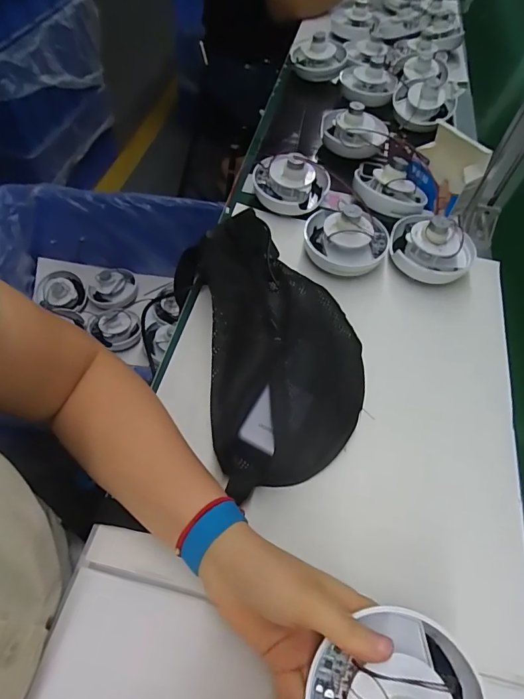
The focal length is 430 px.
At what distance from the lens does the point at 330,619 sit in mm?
267

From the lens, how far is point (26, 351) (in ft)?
1.103

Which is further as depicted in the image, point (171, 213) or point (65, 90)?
point (65, 90)

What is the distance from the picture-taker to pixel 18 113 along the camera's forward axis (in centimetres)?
117.8

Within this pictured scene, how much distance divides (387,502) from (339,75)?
713mm

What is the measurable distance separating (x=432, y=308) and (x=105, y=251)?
2.214 ft

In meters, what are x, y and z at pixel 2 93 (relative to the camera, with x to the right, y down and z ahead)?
(-0.628, -0.620, 1.039)

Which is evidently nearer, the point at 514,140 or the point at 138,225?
the point at 514,140

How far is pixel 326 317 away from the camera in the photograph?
1.517 feet

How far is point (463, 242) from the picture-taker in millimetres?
531

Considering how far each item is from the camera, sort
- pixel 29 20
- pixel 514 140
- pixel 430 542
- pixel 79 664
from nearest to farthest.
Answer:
pixel 79 664
pixel 430 542
pixel 514 140
pixel 29 20

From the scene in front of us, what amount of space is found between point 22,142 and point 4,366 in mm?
1191

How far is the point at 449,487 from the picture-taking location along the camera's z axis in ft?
1.393

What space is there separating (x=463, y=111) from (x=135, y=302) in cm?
77.7

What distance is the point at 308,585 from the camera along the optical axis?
0.278 m

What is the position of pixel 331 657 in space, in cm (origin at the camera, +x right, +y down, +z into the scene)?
(4.5, 19.7, 27.4)

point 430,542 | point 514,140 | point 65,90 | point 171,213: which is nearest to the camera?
point 430,542

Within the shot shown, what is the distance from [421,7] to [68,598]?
114.8 centimetres

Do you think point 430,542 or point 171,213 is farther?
point 171,213

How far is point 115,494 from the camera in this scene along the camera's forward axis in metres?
0.360

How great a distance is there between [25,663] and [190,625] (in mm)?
119

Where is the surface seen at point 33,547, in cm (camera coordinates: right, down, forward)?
(-14.9, 12.9, 28.0)

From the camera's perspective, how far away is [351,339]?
0.465 meters
